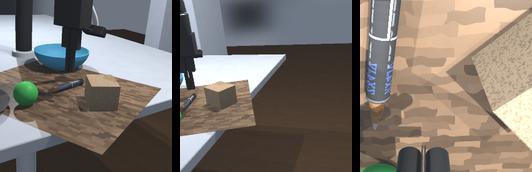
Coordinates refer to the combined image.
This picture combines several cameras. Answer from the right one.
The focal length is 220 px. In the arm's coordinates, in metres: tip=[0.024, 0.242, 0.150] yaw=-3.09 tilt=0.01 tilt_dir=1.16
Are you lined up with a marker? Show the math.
Marker: pixel (383, 31)
Going straight down, the gripper lands at: (425, 82)
Error right in the image ≈ -0.026 m
Error up in the image ≈ 0.049 m
Image right, in the arm's axes = (cos(yaw), sin(yaw)) = (cos(-3.09), sin(-3.09)) = (-0.999, -0.052)
Image up, in the arm's axes = (-sin(yaw), cos(yaw)) = (0.052, -0.999)
Move = error right · image right + error up · image up = -0.026 · (-0.999, -0.052) + 0.049 · (0.052, -0.999) = (0.029, -0.048) m
Goal = tip + move = (0.024, 0.242) + (0.029, -0.048) = (0.053, 0.194) m
Length of the move = √(0.029² + (-0.048)²) = 0.056 m
Lined up (within 0.02 m)? 0.056 ≥ 0.02, so no
